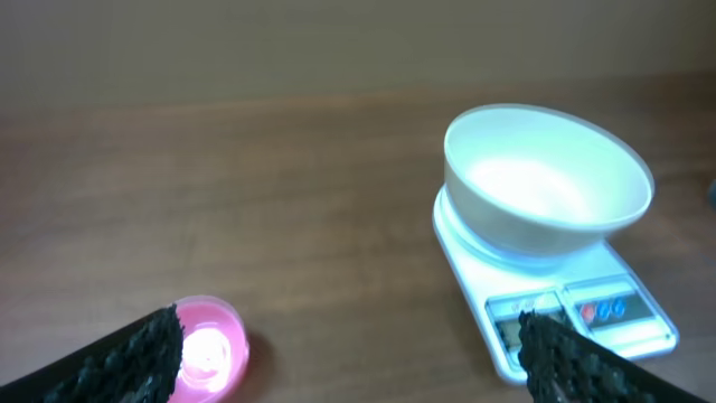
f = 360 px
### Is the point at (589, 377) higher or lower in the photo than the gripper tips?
Lower.

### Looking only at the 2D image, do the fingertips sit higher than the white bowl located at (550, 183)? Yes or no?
No.

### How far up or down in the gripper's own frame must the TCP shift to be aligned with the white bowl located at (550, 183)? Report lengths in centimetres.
Down 7.3 centimetres.

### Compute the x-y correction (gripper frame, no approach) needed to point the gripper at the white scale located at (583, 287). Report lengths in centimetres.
Right 19.3 centimetres / down 12.8 centimetres.

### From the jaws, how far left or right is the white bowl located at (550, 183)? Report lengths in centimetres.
Right 19.8 centimetres.

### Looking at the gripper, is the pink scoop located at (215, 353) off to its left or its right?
Left.

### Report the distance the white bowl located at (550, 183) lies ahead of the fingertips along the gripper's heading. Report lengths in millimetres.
273 millimetres.

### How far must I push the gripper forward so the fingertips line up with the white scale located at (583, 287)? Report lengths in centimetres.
17.5 centimetres.

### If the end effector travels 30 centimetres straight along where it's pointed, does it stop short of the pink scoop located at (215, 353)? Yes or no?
No.

